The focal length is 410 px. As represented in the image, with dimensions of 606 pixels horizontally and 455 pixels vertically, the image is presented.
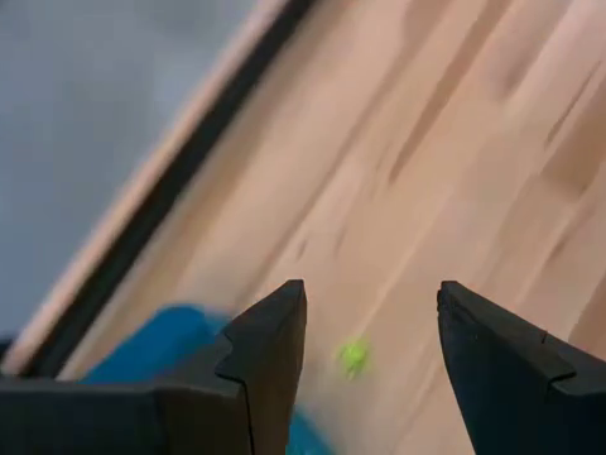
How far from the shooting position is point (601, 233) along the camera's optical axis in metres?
0.305

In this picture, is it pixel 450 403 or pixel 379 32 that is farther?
pixel 379 32

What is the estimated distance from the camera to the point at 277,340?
72mm

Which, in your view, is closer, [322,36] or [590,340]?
[590,340]

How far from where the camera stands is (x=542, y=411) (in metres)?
0.059

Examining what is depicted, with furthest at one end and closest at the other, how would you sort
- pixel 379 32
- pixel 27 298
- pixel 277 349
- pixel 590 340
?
pixel 27 298
pixel 379 32
pixel 590 340
pixel 277 349

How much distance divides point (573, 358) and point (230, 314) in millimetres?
290

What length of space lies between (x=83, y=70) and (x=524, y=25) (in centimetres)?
138.4

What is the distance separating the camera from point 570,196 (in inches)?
12.26

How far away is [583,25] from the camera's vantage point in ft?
1.077

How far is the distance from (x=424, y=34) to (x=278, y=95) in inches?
5.37

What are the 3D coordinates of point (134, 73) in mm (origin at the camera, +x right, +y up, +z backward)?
(-526, 482, -1331)

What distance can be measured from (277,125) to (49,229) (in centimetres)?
120.2

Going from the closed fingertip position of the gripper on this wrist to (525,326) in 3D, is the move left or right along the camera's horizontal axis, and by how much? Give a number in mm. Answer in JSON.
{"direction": "right", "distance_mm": 23}

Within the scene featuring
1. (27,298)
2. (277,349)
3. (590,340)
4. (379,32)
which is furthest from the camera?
(27,298)

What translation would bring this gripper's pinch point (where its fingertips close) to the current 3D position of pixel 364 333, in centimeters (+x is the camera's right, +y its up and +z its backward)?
(2.9, -6.2, -20.8)

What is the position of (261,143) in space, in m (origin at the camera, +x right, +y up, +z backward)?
(-0.033, 0.070, -0.347)

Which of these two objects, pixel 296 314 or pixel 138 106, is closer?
pixel 296 314

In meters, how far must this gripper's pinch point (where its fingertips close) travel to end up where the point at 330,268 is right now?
0.219

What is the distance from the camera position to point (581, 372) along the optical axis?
58mm

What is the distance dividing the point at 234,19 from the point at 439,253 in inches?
49.32

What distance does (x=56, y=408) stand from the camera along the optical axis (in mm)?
36

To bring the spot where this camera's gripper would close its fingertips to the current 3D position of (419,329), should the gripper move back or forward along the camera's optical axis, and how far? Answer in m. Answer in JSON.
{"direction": "forward", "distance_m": 0.203}

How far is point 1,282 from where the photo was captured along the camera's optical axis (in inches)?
50.68

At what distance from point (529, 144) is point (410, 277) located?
0.148 meters

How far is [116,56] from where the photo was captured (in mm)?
1346

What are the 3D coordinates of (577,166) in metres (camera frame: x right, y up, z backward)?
(0.224, 0.050, -0.314)
